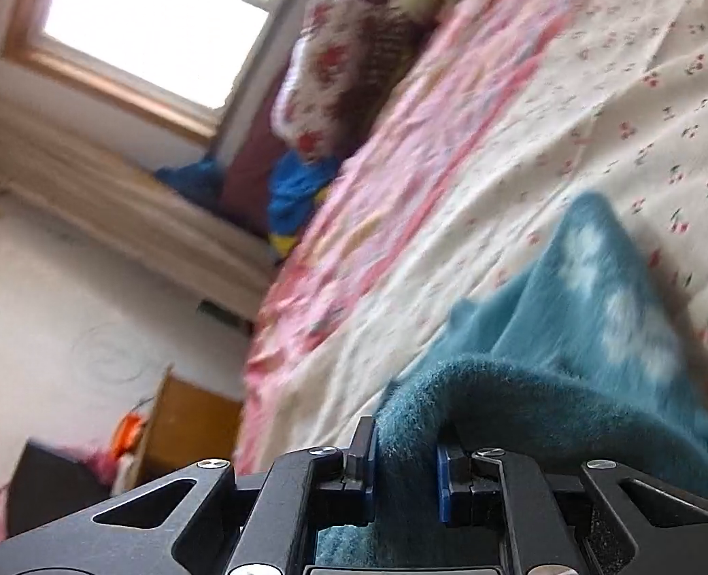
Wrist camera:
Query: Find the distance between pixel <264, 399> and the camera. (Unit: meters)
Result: Its depth is about 1.089 m.
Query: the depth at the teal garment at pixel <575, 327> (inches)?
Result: It's roughly 10.0 in from the lens.
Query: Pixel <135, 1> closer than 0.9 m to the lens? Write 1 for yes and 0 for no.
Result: 0
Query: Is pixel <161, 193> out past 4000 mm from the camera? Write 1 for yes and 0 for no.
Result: 0
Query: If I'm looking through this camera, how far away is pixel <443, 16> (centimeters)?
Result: The camera is 144.7 cm from pixel <443, 16>.
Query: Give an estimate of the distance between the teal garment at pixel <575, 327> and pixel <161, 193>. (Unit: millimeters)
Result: Roughly 2503 mm.
